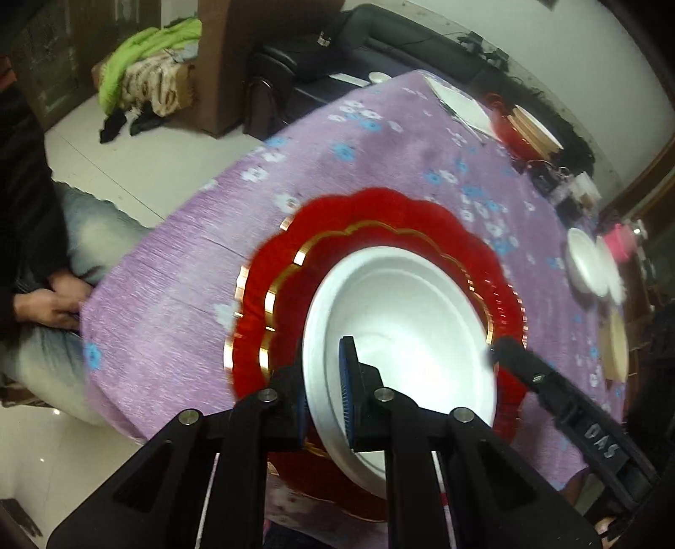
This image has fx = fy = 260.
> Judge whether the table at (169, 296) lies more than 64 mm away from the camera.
Yes
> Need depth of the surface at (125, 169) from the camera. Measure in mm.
998 mm
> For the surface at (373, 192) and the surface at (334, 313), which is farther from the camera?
The surface at (373, 192)
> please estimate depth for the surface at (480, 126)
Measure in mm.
400 mm
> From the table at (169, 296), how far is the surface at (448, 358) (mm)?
173 mm
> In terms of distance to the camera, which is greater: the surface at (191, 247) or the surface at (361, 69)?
The surface at (361, 69)
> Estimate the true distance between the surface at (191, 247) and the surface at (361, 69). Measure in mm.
1458 mm
